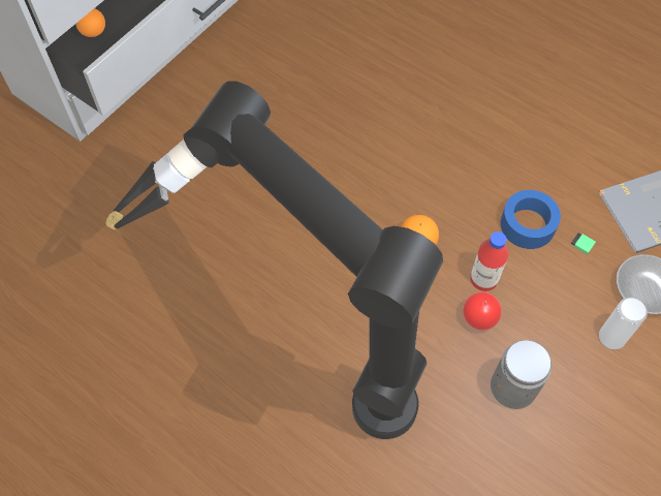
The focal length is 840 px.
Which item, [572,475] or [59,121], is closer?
[572,475]

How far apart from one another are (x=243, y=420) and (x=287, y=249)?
0.37 metres

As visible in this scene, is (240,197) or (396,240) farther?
(240,197)

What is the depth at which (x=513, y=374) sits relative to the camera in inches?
57.71

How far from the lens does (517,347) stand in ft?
4.89

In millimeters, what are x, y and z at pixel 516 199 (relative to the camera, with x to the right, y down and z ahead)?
(387, -100, 1746)

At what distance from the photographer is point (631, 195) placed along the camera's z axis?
5.888 feet

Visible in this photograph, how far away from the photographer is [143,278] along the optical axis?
1.71 m

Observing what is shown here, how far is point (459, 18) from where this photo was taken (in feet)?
6.74

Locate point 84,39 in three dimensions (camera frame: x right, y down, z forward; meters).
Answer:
(-0.532, -0.449, 1.809)

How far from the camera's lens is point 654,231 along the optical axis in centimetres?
175.2

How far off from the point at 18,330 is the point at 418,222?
0.82 m

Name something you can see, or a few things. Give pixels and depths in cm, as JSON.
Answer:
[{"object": "bowl", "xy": [651, 282], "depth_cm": 170.3}, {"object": "plug", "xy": [583, 243], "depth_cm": 173.8}]

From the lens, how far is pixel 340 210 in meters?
1.16

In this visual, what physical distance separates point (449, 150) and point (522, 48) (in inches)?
13.95

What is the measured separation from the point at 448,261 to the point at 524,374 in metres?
0.34

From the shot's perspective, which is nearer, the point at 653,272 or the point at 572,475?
the point at 572,475

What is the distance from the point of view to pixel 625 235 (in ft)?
5.77
